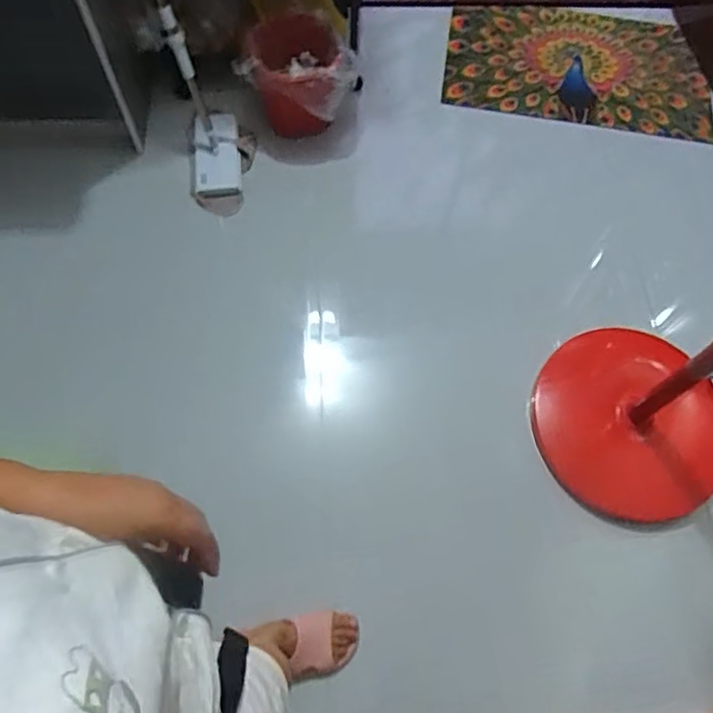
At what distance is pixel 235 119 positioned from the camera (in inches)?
69.21

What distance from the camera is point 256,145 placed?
173.7 cm

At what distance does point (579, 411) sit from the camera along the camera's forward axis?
5.709 ft

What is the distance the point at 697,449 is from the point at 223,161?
1.397 m

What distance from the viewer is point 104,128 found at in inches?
66.31

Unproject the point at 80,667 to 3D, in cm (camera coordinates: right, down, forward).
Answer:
(-10.2, 11.3, 25.8)

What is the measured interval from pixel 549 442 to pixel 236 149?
1.163 m

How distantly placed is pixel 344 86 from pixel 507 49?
2.290 feet

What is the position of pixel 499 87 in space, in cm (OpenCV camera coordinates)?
(45.1, -85.1, 193.8)

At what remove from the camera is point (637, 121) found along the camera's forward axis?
1883mm

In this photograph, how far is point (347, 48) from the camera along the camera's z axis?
156.4 cm

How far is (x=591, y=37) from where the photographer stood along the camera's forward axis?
78.95 inches

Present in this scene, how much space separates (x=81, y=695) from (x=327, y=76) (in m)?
1.571

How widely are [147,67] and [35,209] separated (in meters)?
0.508

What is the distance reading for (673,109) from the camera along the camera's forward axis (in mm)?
1891

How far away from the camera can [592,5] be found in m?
2.073

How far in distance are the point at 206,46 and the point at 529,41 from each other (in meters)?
1.021

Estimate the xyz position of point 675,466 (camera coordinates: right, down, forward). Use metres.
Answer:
(0.779, 0.254, 1.567)
